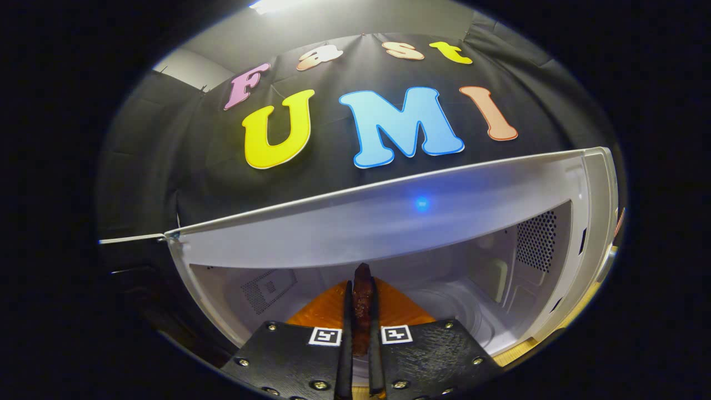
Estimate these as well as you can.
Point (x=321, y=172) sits 49.0 cm from the camera.
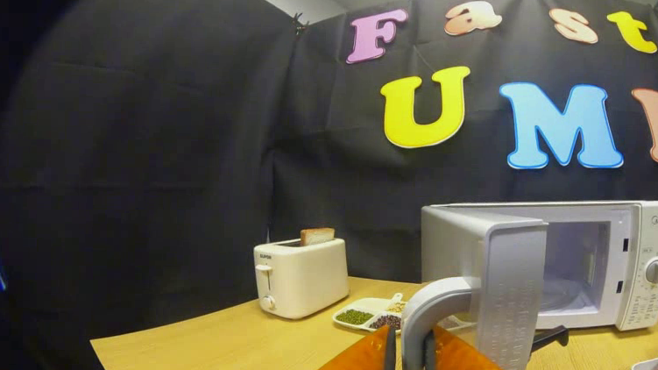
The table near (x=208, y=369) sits 30.4 cm from the camera.
